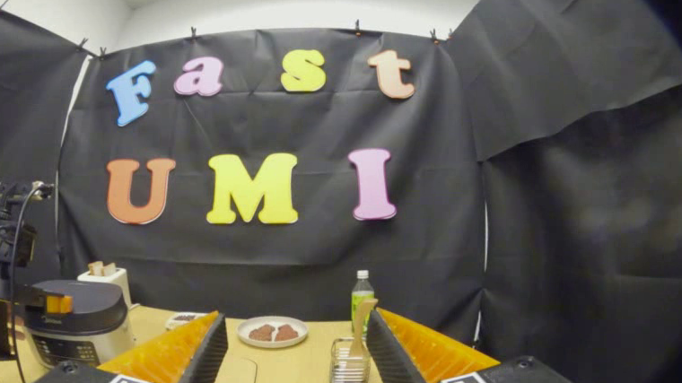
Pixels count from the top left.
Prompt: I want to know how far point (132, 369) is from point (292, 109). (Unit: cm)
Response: 117cm

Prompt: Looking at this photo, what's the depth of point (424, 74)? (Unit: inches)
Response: 47in

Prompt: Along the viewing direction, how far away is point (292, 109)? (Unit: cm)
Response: 114cm

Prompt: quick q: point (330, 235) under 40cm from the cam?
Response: No

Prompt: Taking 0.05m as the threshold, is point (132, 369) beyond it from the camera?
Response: Yes

